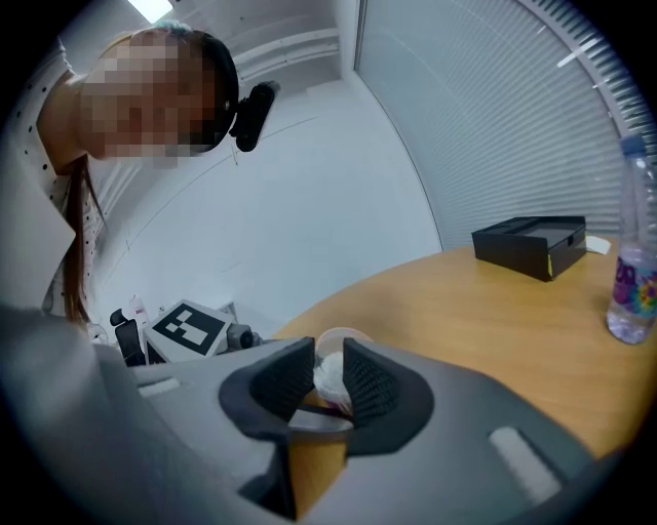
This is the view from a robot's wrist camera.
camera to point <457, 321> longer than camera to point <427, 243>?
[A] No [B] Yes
A
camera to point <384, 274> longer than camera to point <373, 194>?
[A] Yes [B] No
B
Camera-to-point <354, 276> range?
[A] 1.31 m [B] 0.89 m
A
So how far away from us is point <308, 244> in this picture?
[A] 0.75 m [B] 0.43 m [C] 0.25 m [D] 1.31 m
D
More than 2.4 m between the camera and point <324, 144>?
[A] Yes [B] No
B
